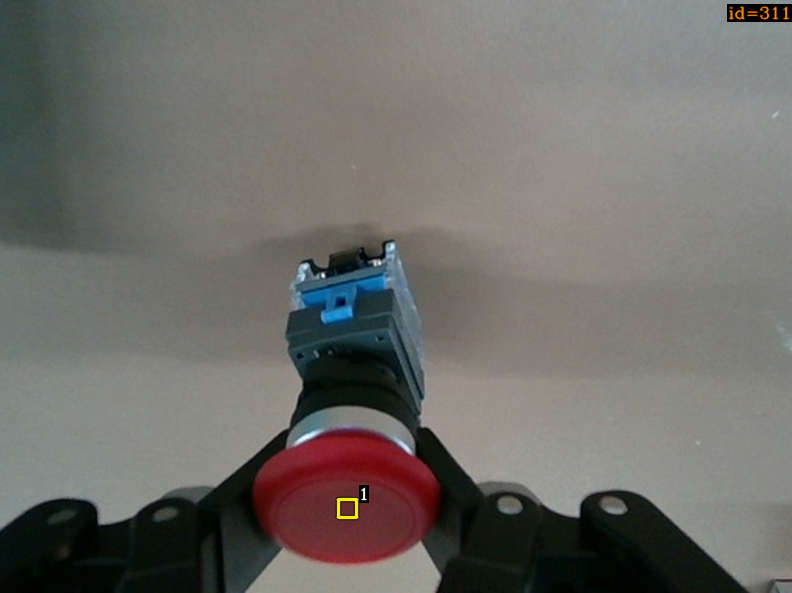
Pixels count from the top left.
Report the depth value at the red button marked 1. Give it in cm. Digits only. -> 12.1
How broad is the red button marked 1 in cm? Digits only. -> 3.8
